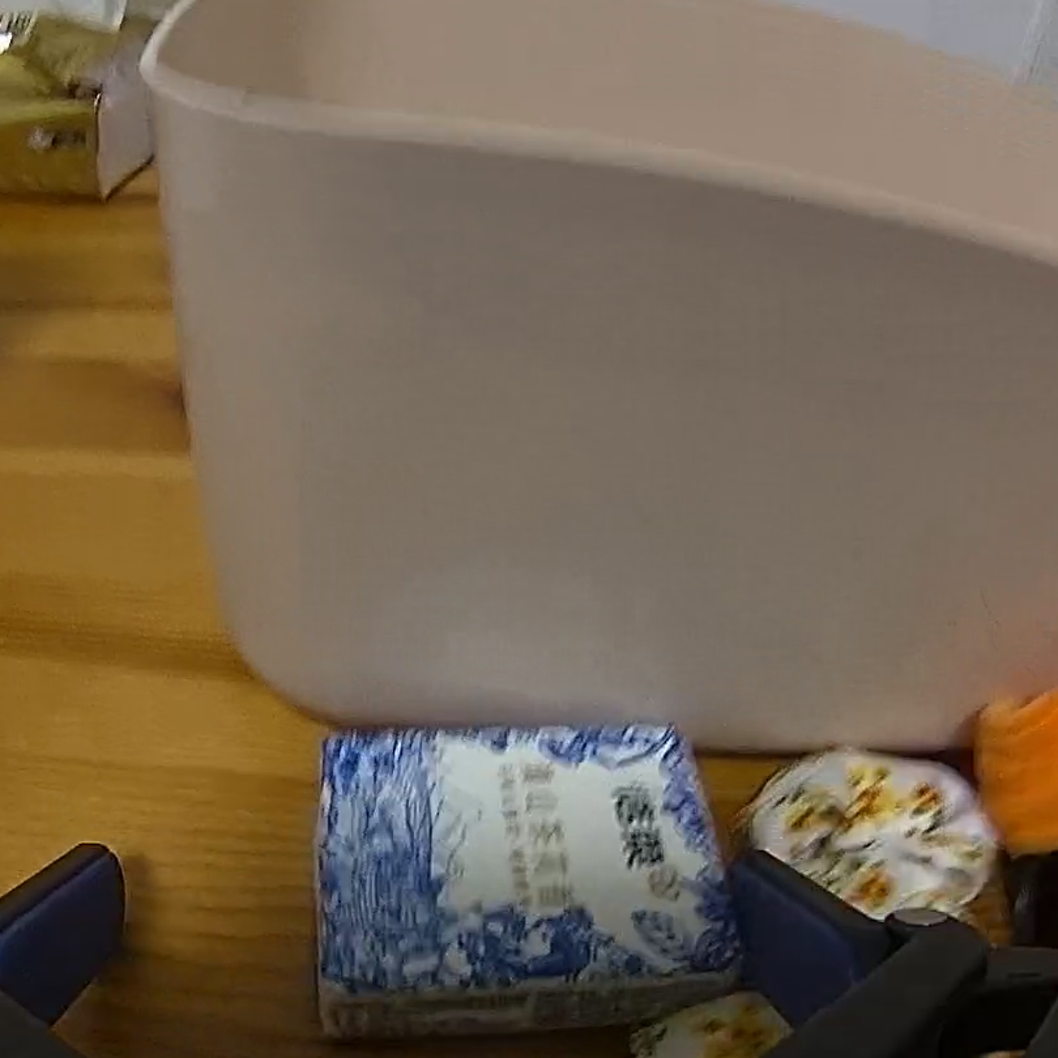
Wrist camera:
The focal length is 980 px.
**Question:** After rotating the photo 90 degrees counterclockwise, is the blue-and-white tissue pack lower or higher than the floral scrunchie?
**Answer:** lower

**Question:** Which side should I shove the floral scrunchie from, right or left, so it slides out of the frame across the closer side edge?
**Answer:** left

